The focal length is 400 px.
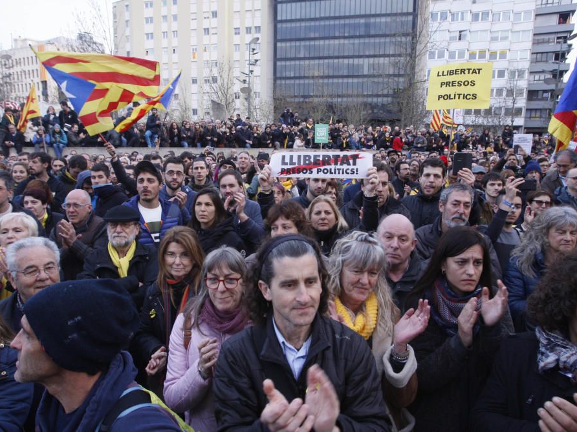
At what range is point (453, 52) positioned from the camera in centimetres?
6674

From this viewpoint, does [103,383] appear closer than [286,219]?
Yes

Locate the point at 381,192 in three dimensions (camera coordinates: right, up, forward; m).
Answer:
(1.28, 0.33, 5.52)

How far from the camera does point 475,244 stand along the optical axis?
8.93 feet

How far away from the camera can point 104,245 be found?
4.19 m

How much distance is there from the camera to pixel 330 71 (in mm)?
70592

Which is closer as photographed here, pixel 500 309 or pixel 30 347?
pixel 30 347

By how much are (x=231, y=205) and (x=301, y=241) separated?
3.10 meters

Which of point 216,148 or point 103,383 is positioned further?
point 216,148

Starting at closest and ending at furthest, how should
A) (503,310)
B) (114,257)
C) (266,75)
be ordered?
(503,310) → (114,257) → (266,75)

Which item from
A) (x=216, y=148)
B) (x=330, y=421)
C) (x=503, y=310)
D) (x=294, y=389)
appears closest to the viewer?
(x=330, y=421)

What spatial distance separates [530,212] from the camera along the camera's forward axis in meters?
4.83

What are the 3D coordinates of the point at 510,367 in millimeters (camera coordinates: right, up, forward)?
(1201, -818, 2158)

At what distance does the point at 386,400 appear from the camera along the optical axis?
249 cm

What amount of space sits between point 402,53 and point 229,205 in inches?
1024

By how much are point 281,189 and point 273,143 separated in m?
15.6

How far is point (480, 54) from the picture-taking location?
217ft

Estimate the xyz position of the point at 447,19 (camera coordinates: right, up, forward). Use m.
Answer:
(26.40, 32.68, 66.44)

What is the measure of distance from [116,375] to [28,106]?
44.9 ft

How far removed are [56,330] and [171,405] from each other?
3.87 ft

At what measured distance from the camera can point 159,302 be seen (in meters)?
3.32

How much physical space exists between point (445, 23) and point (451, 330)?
7622cm

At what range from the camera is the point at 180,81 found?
6684 centimetres
